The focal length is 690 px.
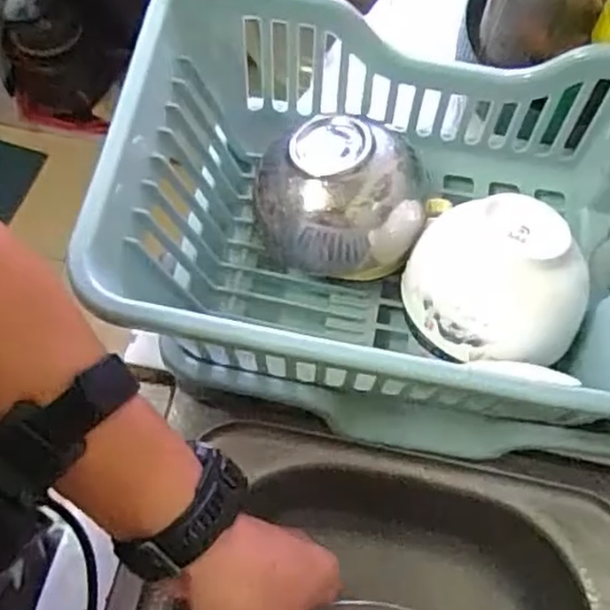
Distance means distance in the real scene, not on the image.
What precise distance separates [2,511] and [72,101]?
1313 mm

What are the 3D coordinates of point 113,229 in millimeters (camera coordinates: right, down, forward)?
(-115, -45, 429)

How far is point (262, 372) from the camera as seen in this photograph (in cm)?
49.6

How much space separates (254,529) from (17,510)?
4.44 inches

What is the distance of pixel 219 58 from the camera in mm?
555

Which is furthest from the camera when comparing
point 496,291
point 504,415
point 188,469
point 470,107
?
point 470,107

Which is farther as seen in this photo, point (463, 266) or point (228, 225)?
point (228, 225)

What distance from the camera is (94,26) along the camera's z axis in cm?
146.0

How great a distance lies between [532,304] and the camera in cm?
45.0

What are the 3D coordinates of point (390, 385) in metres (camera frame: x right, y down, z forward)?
(0.062, 0.058, 0.493)

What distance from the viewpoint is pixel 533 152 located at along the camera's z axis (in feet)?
1.888

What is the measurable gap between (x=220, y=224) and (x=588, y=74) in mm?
292

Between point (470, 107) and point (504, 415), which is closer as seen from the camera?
point (504, 415)

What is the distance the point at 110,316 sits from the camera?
1.303 feet

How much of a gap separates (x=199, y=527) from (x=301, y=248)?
243mm

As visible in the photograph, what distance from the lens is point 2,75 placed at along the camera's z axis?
1.463 m

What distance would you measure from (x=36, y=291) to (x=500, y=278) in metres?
0.282

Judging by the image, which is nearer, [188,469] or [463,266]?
[188,469]

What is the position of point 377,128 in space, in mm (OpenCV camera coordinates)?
(54, -131, 515)

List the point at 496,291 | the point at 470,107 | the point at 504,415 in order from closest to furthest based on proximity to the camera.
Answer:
the point at 496,291
the point at 504,415
the point at 470,107

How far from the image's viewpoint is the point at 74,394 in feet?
1.012

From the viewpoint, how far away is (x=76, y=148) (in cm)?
157.3

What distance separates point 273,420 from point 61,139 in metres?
1.225
